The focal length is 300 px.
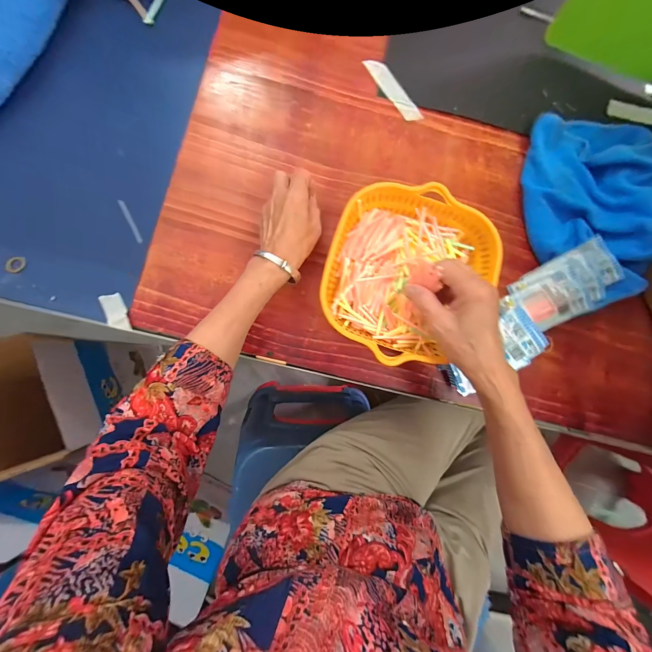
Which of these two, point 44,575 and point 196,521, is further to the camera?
point 196,521

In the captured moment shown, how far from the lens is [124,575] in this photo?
17.2cm

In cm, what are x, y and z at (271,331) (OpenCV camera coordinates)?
(-7.5, 0.8, 40.5)

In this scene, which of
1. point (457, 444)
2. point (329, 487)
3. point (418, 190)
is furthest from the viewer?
point (457, 444)

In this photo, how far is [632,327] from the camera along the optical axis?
424 mm

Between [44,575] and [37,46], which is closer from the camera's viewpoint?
[44,575]

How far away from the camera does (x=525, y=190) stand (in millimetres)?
434

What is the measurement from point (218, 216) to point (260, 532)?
403 millimetres

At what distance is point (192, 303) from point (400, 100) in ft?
1.381

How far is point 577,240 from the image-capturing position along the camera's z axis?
0.413m

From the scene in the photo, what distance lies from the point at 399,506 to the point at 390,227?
37.0 centimetres

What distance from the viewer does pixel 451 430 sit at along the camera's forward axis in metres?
0.474

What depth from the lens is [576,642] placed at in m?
0.226

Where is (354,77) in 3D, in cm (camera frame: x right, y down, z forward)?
(4.3, -37.3, 44.5)

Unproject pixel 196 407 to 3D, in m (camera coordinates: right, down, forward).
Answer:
(-0.126, 0.079, 0.289)

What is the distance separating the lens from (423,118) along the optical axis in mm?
439

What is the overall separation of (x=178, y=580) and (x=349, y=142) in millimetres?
828

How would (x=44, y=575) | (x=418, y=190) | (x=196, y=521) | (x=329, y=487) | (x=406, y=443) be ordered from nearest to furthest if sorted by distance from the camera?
(x=44, y=575) < (x=418, y=190) < (x=329, y=487) < (x=406, y=443) < (x=196, y=521)

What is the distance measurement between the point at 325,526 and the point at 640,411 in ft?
1.531

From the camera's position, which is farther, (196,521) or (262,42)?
(196,521)

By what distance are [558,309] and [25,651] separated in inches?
21.92

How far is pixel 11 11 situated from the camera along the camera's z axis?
377 mm

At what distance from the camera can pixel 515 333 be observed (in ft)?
1.294
